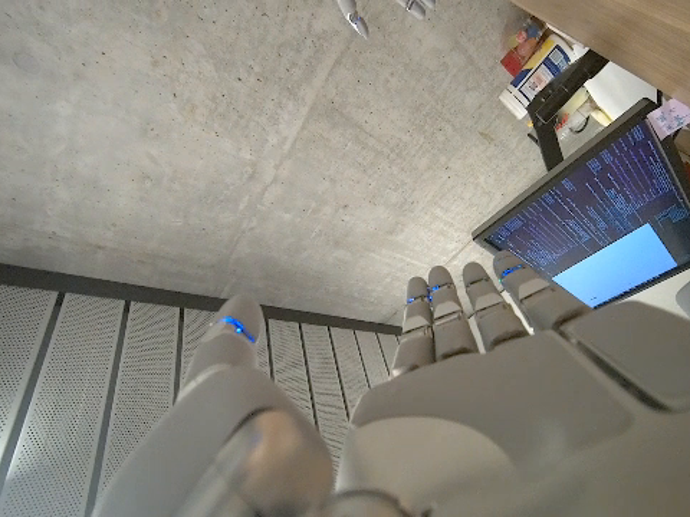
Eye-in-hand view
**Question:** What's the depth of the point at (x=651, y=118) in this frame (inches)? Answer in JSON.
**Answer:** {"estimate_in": 19.6}

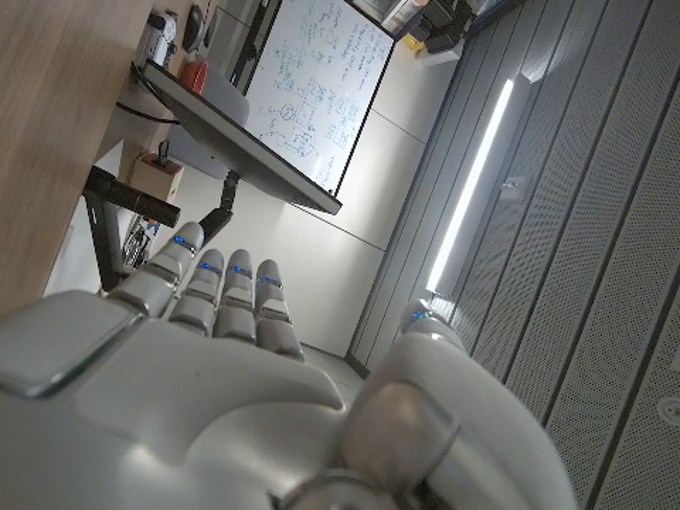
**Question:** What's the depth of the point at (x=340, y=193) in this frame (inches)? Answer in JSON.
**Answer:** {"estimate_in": 93.3}

